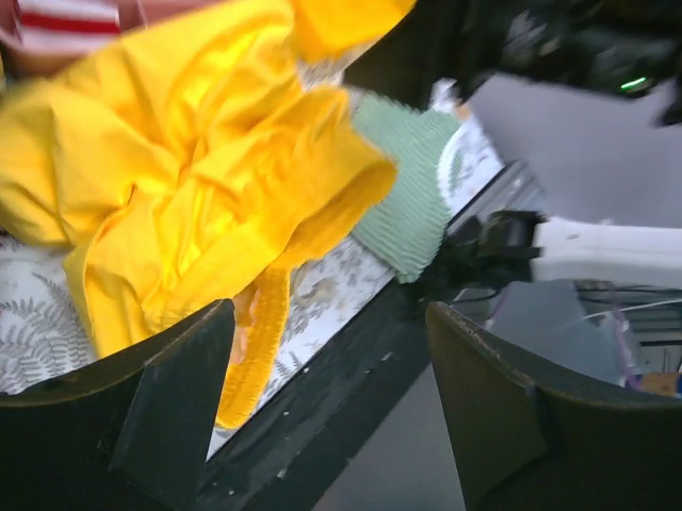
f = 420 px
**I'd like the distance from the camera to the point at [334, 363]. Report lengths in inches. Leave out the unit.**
19.4

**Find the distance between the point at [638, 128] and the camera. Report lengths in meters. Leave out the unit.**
0.607

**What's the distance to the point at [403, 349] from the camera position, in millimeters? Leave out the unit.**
547

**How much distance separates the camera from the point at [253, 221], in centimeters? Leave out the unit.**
38.8

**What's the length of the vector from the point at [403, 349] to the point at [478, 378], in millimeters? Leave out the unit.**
464

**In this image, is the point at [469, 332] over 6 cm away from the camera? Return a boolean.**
True

